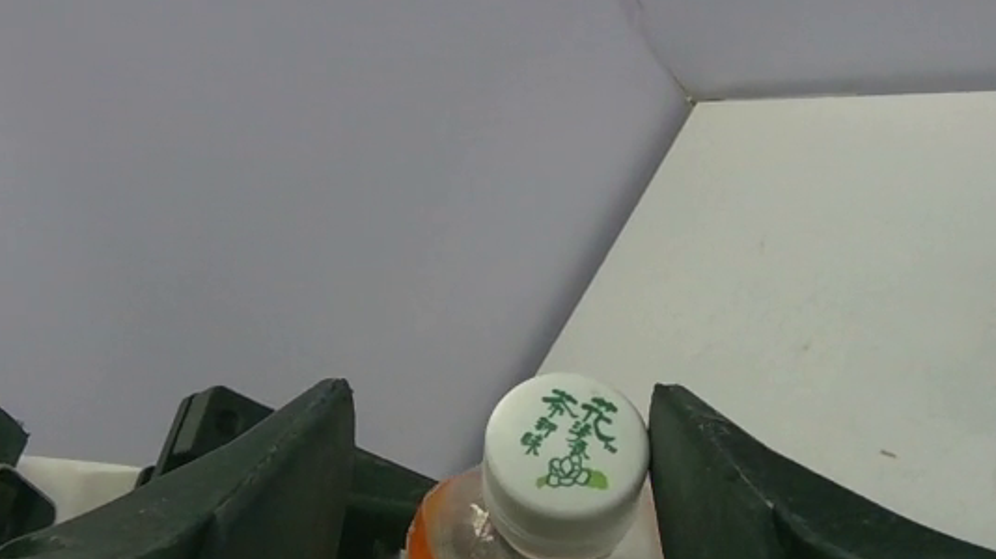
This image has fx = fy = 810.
Distance from the claw tips to the whitish bottle cap at (567, 453) is estimated at 2 cm.
